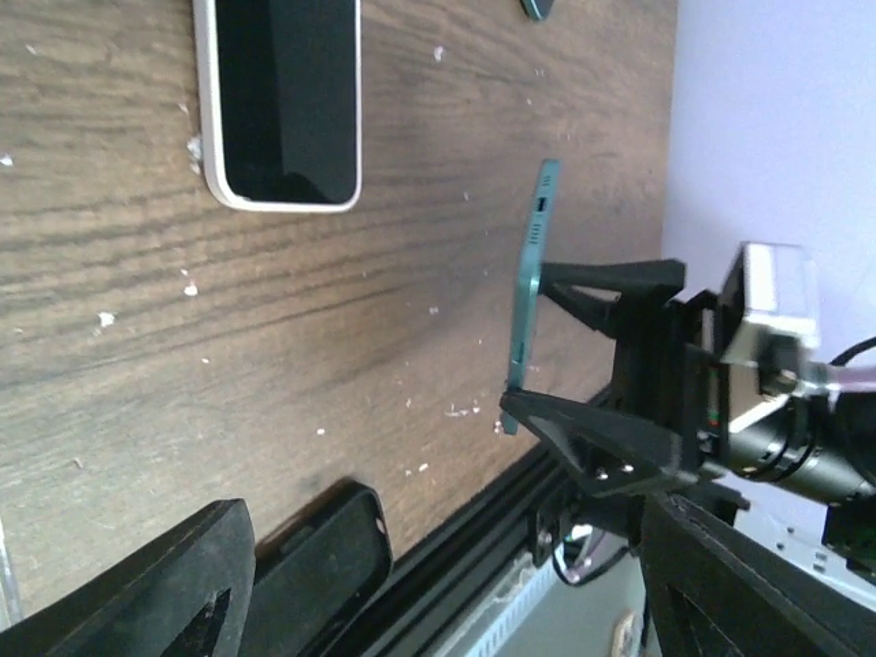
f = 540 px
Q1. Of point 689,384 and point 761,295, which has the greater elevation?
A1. point 761,295

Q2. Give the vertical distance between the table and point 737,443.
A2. 6.9 in

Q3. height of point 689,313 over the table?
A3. 5.5 in

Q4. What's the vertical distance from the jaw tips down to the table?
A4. 6.3 in

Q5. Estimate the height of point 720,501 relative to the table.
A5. 5.6 in

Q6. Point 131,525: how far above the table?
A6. 0.0 in

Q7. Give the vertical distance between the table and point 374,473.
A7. 0.0 in

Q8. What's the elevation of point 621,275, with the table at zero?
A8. 4.4 in

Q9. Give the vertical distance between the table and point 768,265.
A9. 7.2 in

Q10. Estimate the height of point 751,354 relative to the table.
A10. 7.1 in

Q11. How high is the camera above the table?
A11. 8.3 in

